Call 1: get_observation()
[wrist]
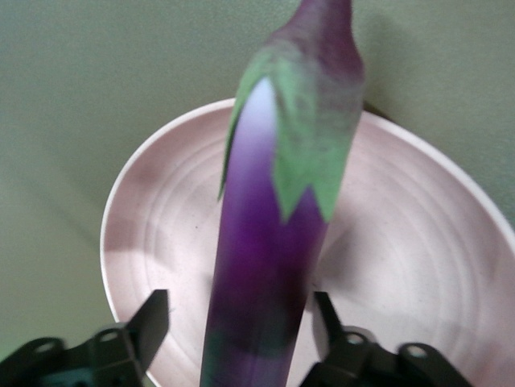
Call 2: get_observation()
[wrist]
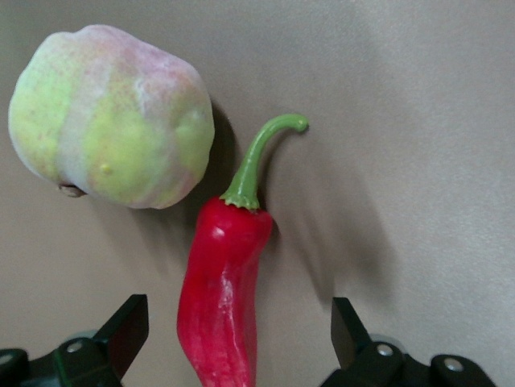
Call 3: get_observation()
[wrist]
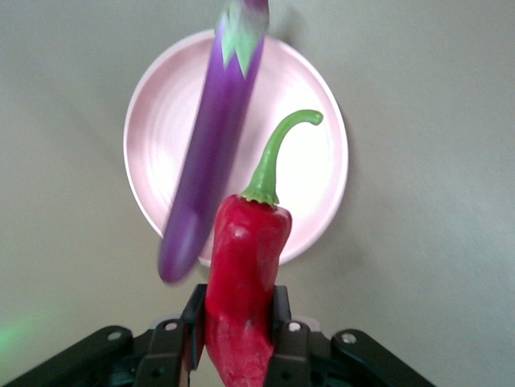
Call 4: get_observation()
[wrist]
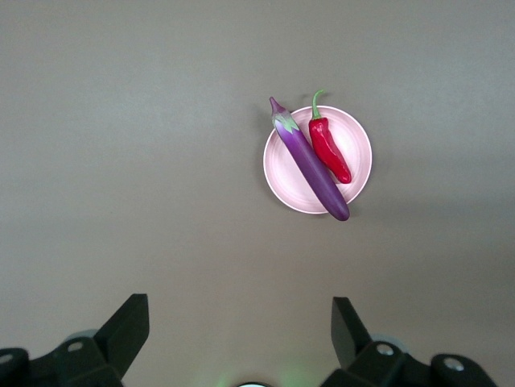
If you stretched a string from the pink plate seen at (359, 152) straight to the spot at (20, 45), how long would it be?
66.8 cm.
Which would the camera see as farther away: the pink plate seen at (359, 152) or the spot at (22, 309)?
The spot at (22, 309).
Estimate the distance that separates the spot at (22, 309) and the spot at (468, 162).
99.3 cm.
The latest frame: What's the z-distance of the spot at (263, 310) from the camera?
67.3 cm.
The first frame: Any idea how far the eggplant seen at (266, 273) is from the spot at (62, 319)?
23.9 cm.
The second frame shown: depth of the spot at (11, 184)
21.1 cm.
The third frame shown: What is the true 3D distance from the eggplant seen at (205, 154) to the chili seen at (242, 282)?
13.4 cm.
